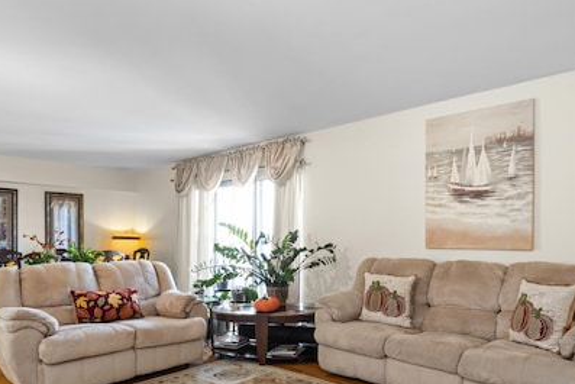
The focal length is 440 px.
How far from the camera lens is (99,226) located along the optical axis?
769 centimetres

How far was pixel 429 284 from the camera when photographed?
3675 millimetres

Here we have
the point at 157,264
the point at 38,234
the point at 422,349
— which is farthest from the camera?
the point at 38,234

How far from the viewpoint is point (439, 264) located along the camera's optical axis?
3740 millimetres

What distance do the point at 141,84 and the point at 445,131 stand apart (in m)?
2.66

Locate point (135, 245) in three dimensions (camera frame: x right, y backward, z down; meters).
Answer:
(-2.61, -7.60, 0.95)

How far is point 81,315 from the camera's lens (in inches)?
148

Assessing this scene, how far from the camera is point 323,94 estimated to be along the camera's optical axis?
390 centimetres

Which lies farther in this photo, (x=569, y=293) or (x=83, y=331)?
(x=83, y=331)

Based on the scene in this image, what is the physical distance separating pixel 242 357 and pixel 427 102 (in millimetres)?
3007

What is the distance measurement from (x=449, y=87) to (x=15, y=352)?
153 inches

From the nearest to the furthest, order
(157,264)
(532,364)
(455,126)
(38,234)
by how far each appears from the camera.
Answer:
(532,364), (455,126), (157,264), (38,234)

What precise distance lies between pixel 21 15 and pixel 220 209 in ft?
13.4

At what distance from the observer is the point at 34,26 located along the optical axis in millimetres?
2759

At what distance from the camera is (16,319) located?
10.3 ft

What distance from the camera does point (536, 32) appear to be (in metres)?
2.73

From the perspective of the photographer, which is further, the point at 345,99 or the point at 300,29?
the point at 345,99

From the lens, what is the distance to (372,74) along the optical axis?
343 centimetres

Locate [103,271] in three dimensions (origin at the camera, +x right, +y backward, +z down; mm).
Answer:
(-1766, -4233, 783)

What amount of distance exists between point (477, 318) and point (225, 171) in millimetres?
3958

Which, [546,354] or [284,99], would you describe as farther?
[284,99]

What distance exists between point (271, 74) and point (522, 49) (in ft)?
5.79

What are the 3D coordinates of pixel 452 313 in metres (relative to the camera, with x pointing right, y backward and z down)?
(1.34, -3.40, 0.99)
